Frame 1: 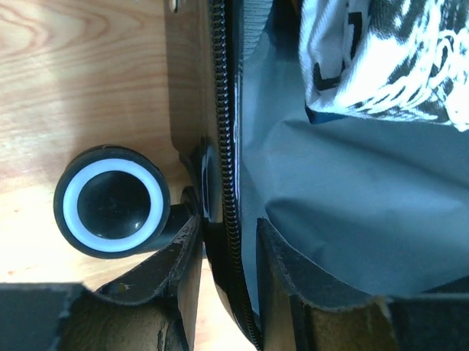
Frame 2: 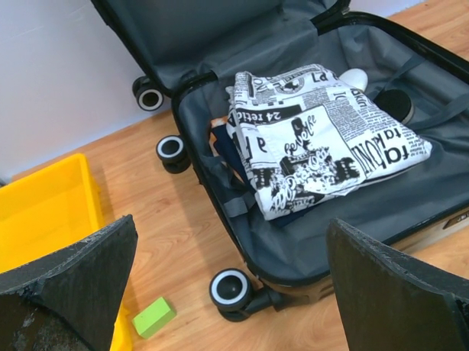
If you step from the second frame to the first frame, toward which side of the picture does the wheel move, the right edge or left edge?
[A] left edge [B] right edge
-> A
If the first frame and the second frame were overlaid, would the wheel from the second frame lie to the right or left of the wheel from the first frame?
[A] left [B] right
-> B
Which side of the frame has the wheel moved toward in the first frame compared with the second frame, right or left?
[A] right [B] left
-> B
